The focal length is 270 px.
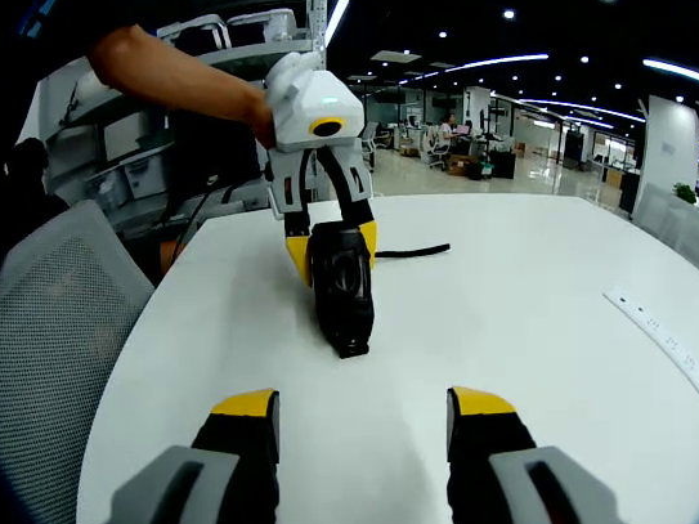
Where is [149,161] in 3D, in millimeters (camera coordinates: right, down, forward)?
(-983, -485, 1002)

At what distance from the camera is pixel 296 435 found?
146 mm

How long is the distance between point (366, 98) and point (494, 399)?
20.927 ft

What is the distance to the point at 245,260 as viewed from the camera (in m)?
0.35

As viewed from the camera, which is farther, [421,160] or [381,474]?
[421,160]

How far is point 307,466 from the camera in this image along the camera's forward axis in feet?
0.42

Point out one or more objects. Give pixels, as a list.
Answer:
- grey mesh chair (41,319)

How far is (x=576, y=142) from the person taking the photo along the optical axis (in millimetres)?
4206

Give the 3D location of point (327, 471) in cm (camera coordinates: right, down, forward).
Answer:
(-1.5, 12.2, 12.4)

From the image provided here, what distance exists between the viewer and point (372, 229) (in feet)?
0.86

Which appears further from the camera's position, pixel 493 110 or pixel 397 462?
pixel 493 110

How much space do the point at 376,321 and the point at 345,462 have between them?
5.25 inches

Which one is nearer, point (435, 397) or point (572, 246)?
point (435, 397)

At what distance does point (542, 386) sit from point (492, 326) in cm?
7.9

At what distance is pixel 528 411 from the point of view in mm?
141

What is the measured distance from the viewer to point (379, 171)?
445.2 centimetres

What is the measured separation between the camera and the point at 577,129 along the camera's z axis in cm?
416.7

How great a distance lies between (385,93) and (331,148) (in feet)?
20.56
